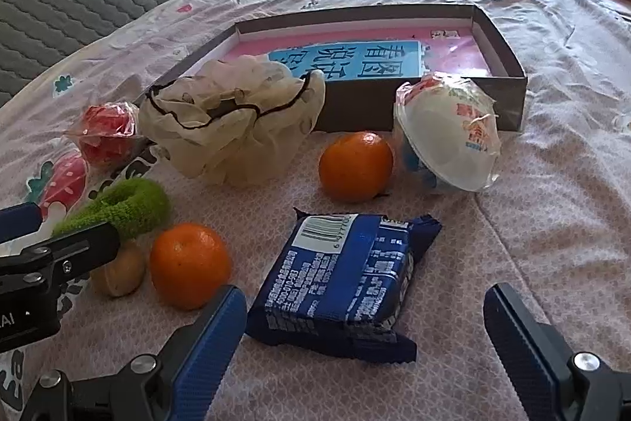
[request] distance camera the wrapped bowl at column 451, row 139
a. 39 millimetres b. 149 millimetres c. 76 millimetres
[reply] b.
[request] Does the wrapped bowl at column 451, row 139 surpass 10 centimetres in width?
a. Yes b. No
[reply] b.
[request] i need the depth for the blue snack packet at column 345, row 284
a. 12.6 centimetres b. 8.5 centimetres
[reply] a.
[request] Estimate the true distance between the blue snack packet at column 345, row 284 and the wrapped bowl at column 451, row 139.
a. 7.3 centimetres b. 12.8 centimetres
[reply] a.
